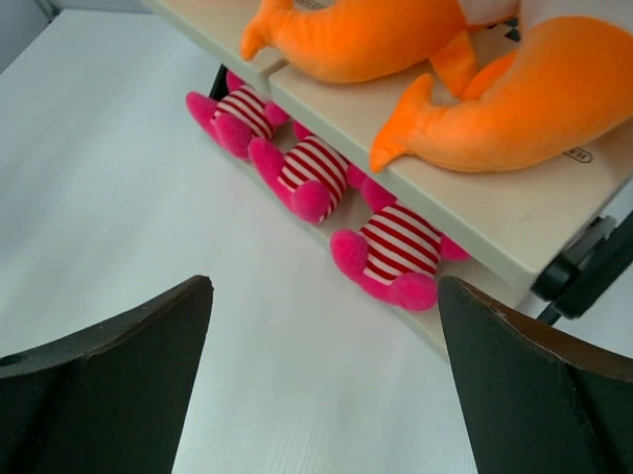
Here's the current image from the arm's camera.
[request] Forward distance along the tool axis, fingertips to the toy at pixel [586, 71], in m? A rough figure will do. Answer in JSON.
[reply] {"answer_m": 0.10}
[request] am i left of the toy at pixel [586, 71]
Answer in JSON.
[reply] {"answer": true}
